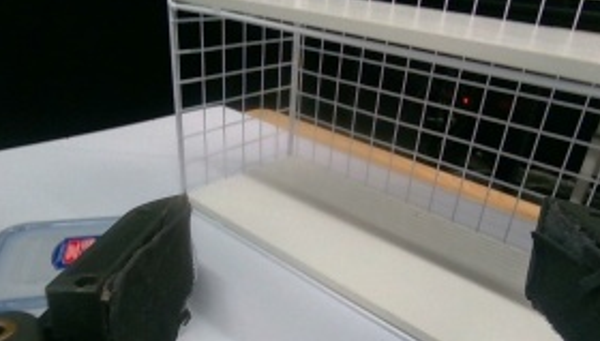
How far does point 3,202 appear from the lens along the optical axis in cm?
45.0

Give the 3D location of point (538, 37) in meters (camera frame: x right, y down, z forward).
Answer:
(0.156, -0.087, 0.305)

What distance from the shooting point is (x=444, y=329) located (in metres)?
0.306

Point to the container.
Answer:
(37,258)

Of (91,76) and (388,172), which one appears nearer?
(388,172)

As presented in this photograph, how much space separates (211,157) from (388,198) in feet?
0.756

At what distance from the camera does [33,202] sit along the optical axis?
0.454 meters

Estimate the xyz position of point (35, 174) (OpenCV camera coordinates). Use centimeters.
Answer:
(-28.4, 0.5, 50.8)

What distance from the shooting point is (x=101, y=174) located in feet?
1.704

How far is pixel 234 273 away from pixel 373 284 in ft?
0.365

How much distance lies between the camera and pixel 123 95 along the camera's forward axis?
843 mm

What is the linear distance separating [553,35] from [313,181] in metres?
0.264

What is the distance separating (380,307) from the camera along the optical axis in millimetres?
325

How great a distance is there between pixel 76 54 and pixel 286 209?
1.741ft

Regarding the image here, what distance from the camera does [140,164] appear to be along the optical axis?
55.0cm

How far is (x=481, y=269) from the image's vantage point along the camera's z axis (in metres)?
0.371

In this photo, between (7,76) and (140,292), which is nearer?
(140,292)
